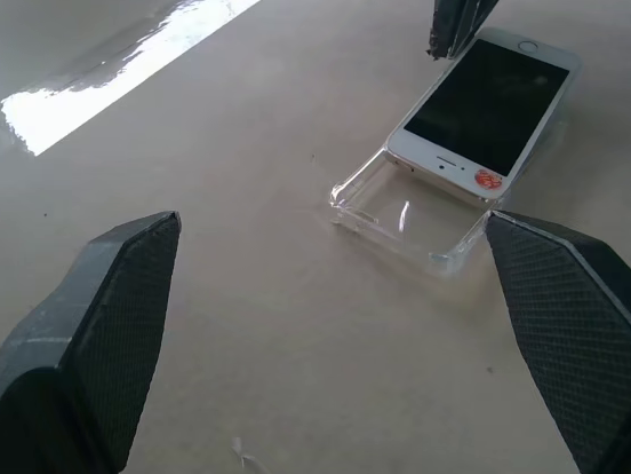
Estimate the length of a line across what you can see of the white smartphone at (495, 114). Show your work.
Actual size ≈ 5.4 cm
Edges: (438, 79), (536, 140)
Apparent size = √((536 - 438)² + (140 - 79)²) = 115 px
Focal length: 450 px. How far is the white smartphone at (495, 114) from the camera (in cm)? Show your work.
Depth = focal length × actual size / apparent size = 450 × 5.4 / 115 = 21.1 cm
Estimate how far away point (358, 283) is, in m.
0.16
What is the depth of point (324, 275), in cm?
16.7
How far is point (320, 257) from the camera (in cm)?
17.2
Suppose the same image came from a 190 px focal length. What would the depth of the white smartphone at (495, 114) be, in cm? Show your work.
Depth = focal length × actual size / apparent size = 190 × 5.4 / 115 = 8.9 cm
